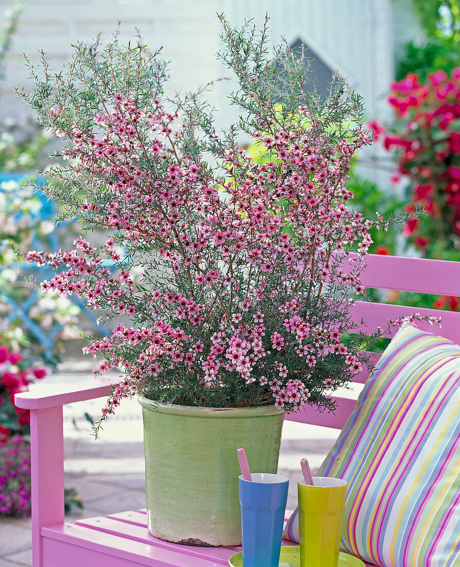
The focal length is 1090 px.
The scene depth at the potted plant at <210, 259> is 194 cm.
Measured in 3D, the distance from the potted plant at <210, 259> to the glazed pot rim at <206, 410> is 27 cm.
In camera coordinates, the glazed pot rim at <206, 410> has a depth of 188 cm.
